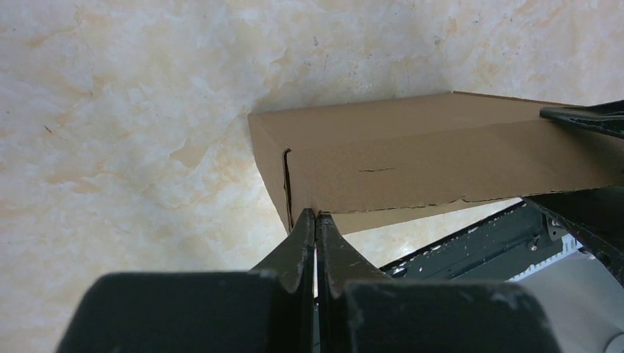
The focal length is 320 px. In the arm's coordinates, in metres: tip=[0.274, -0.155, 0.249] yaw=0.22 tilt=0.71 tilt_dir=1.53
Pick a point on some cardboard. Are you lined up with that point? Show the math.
Cardboard: at (386, 162)
Going straight down, the gripper lands at: (306, 202)
Error right in the picture: about 0.046 m
Error up in the picture: about 0.022 m
Picture right, in the arm's axes = (cos(yaw), sin(yaw)) = (cos(0.22), sin(0.22)) = (0.976, 0.218)
Picture up, in the arm's axes = (-sin(yaw), cos(yaw)) = (-0.218, 0.976)
Move = error right * picture right + error up * picture up = 0.046 * (0.976, 0.218) + 0.022 * (-0.218, 0.976) = (0.040, 0.032) m
Goal = tip + move = (0.274, -0.155) + (0.040, 0.032) = (0.314, -0.123) m
Distance to move = sqrt(0.040^2 + 0.032^2) = 0.051 m
Lined up (within 0.02 m)? 0.051 >= 0.02, so no
